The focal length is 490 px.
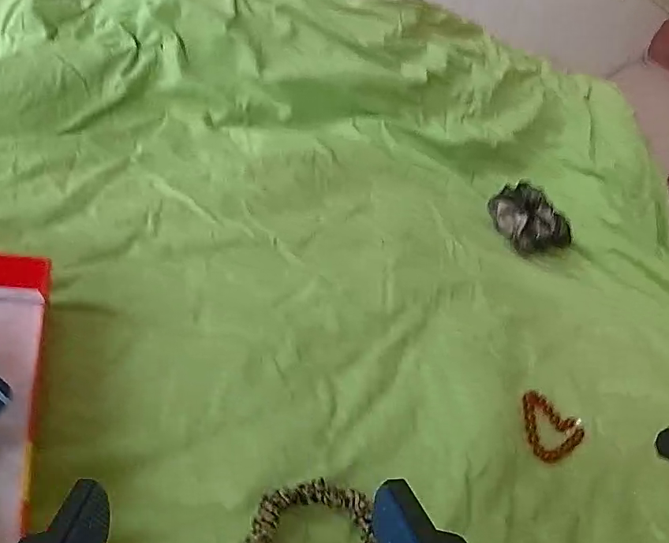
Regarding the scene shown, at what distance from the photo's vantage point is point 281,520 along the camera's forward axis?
0.586 feet

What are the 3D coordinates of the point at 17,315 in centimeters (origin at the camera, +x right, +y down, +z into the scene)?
(-16.1, 1.7, 21.0)

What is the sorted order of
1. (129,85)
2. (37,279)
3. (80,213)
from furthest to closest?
1. (129,85)
2. (80,213)
3. (37,279)

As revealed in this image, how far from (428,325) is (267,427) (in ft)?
0.488

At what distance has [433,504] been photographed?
0.212m

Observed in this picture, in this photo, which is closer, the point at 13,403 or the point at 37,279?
the point at 13,403

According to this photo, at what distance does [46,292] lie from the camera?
0.655 feet

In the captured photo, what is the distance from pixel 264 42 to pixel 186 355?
0.381 m

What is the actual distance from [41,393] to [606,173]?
2.162ft

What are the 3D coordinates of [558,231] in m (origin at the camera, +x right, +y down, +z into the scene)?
(0.243, -0.052, 0.485)

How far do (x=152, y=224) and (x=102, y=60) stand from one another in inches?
9.09

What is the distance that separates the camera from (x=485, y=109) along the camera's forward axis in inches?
22.20

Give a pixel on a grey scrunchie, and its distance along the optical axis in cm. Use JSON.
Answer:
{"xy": [528, 218], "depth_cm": 48.9}

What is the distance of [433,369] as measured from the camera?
291 millimetres

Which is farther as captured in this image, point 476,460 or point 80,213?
point 80,213

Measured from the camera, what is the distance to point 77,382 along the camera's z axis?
0.645 ft

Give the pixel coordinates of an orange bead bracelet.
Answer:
[552,429]

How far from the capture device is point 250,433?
210mm

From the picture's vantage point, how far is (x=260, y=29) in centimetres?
47.9
